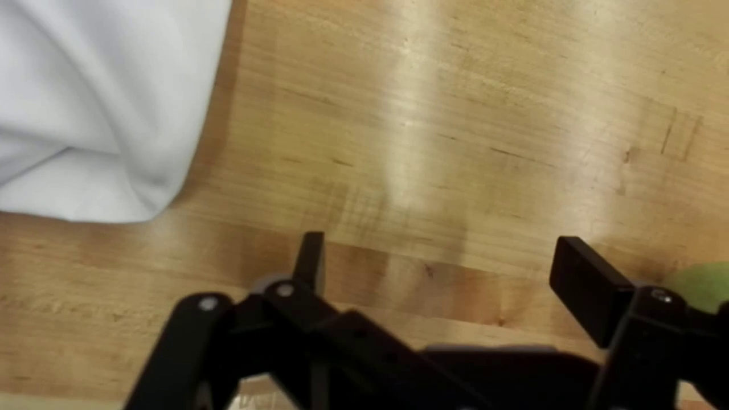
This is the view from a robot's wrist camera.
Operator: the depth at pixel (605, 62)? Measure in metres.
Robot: 0.213
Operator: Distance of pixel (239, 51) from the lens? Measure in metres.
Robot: 0.171
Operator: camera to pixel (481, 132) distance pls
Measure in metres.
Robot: 0.201
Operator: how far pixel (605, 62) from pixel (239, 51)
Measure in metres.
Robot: 0.179
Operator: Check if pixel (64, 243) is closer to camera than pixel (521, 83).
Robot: Yes
